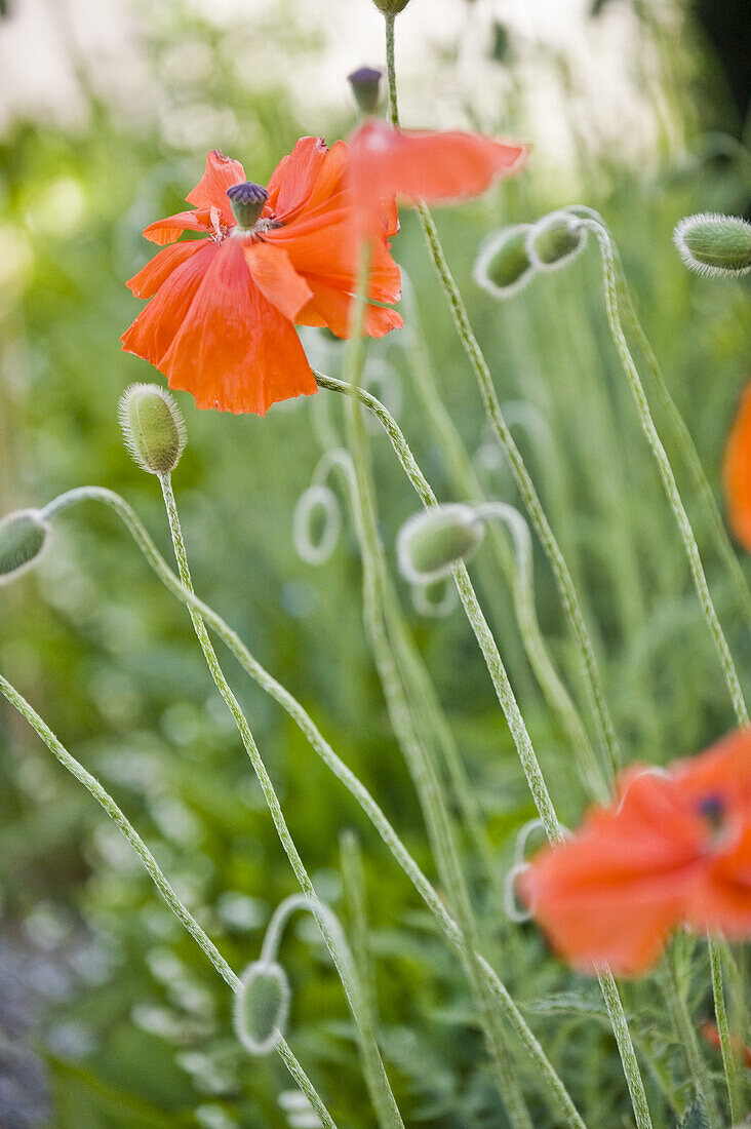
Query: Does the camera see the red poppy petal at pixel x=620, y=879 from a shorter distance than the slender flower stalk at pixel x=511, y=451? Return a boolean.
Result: true
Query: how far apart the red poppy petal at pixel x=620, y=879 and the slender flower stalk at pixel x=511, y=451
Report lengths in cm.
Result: Estimated: 13.6cm.
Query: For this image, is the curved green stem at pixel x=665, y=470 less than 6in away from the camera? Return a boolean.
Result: false
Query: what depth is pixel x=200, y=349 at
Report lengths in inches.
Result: Around 14.9in.
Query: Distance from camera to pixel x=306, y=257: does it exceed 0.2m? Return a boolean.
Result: true
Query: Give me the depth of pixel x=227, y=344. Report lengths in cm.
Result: About 37.8cm.
